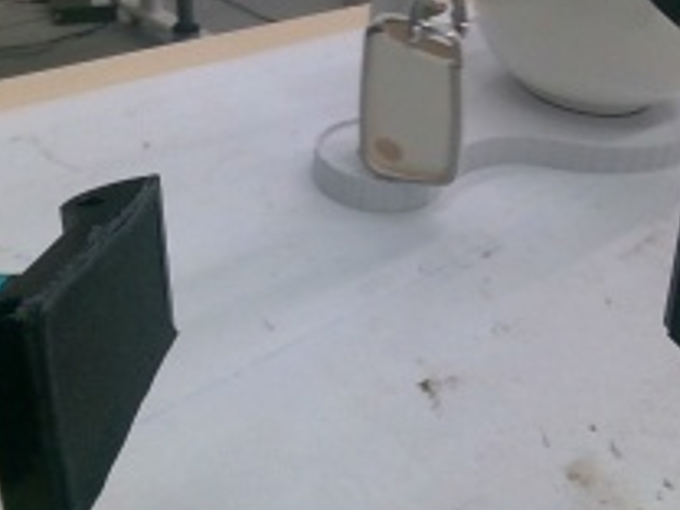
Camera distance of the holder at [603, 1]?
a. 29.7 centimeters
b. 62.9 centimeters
a
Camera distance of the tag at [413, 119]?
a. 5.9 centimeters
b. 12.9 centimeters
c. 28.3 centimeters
c
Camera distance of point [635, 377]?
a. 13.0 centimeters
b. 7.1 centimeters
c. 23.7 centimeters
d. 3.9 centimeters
c
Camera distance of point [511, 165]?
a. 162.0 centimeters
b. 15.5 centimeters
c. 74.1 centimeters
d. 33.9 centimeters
d
